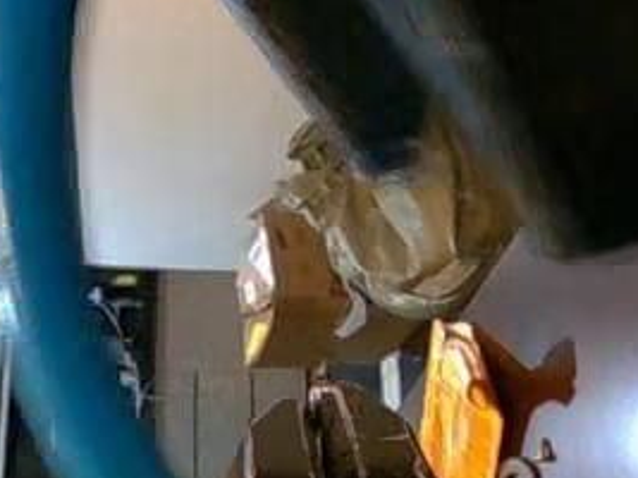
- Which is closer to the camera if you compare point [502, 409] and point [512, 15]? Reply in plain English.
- I'd say point [512, 15].
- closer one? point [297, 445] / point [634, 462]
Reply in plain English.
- Should be point [297, 445].
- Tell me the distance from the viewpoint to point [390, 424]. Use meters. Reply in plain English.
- Maybe 0.090 m.
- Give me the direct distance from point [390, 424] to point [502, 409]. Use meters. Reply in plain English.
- About 0.473 m apart.
